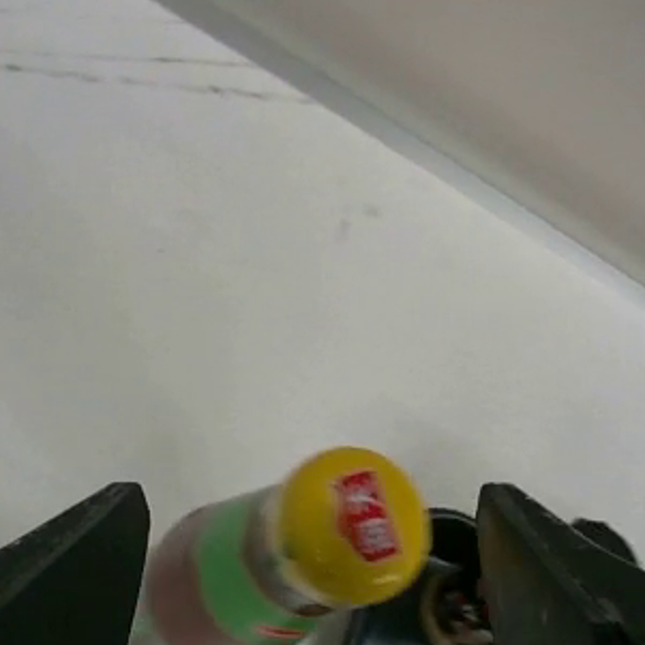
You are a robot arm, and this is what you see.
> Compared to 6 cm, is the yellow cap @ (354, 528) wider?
No
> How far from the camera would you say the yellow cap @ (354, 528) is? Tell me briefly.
Approximately 17.1 cm.
